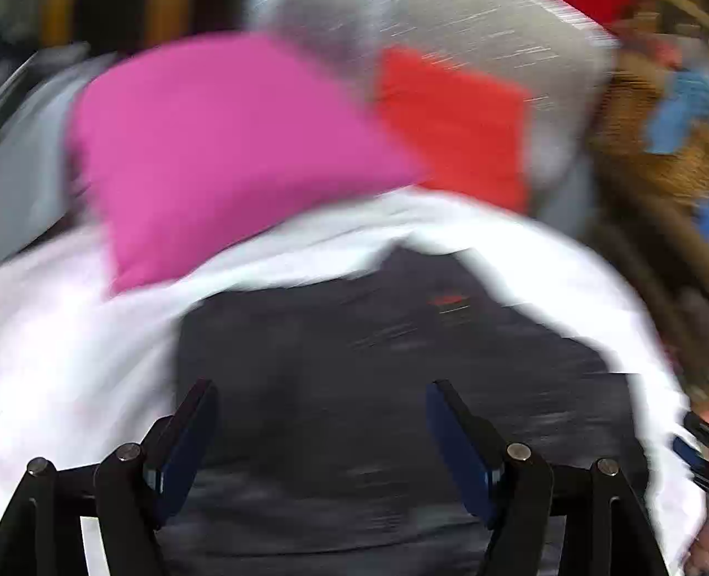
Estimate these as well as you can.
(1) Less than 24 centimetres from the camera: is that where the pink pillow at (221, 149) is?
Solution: no
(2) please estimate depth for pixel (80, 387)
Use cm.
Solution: 21
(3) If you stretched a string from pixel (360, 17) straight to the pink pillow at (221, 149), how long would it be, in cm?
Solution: 66
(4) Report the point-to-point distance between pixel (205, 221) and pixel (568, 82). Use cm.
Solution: 100
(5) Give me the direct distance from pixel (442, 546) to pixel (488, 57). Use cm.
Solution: 100
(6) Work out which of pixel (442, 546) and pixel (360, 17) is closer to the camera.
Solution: pixel (442, 546)
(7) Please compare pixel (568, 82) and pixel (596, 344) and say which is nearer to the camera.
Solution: pixel (596, 344)
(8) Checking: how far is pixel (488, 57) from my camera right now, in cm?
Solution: 70
